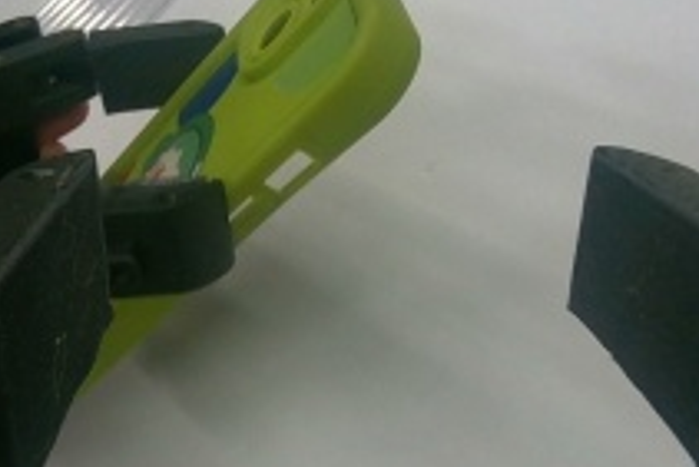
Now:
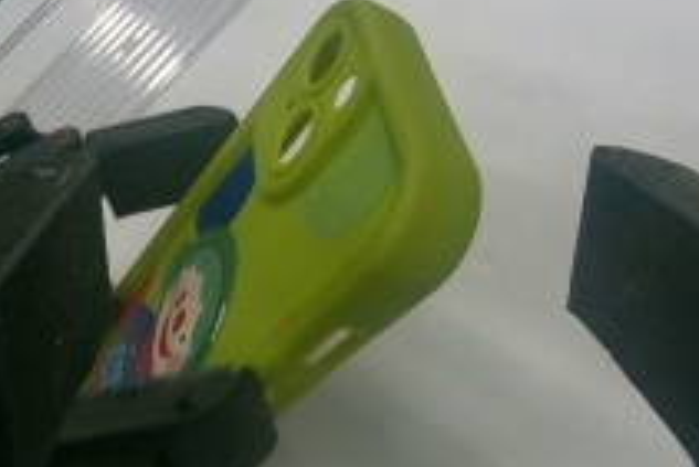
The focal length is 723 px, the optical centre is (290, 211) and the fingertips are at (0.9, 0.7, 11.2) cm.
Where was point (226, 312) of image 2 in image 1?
[200, 168]
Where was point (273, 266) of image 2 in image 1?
[244, 125]
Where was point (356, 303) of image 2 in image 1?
[313, 126]
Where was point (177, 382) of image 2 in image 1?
[158, 186]
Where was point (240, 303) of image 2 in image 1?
[212, 158]
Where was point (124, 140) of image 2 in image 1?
[124, 39]
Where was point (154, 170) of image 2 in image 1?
[147, 71]
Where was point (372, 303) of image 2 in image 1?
[327, 127]
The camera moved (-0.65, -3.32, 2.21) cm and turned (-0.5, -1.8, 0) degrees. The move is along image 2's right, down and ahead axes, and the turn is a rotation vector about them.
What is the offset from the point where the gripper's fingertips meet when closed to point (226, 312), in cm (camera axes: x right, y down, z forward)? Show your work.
Match in image 1: (200, 168)
Lens distortion: small
Without the rotation = (200, 168) rotated by (0.5, 1.8, 0) degrees = (223, 162)
Shift in y = 162 − 312 = -150 px
Pixels from centre = 162 − 211 = -49 px
Depth = (focal length × move down − pixels from centre × move ahead) / shift = (723 × (-3.32) − (-49) × 2.21) / (-150) = (-2400.36 − (-108.29)) / (-150) = -2292.07 / (-150) = 15.3 cm
Right of the camera = (x − centre x) × depth / focal length = (226 − 290) × 15.3 / 723 = -1.4 cm
Down from the camera = (y − centre y) × depth / focal length = (312 − 211) × 15.3 / 723 = 2.1 cm
From the fingertips = (right, down, depth) − fingertips = (-1.4, 2.1, 15.3) − (0.9, 0.7, 11.2) = (-2.3, 1.4, 4.1) cm
Is that point where the fingertips would close? no
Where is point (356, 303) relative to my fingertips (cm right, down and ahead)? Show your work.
Match in image 1: (313, 126)
Lens distortion: small
Without the rotation = (313, 126) rotated by (0.5, 1.8, 0) degrees = (336, 119)
Shift in y = 119 − 303 = -184 px
Pixels from centre = 119 − 211 = -92 px
Depth = (focal length × move down − pixels from centre × move ahead) / shift = (723 × (-3.32) − (-92) × 2.21) / (-184) = (-2400.36 − (-203.32)) / (-184) = -2197.04 / (-184) = 11.9 cm
Right of the camera = (x − centre x) × depth / focal length = (356 − 290) × 11.9 / 723 = 1.1 cm
Down from the camera = (y − centre y) × depth / focal length = (303 − 211) × 11.9 / 723 = 1.5 cm
From the fingertips = (right, down, depth) − fingertips = (1.1, 1.5, 11.9) − (0.9, 0.7, 11.2) = (0.2, 0.8, 0.7) cm
Is that point where the fingertips would close? maybe
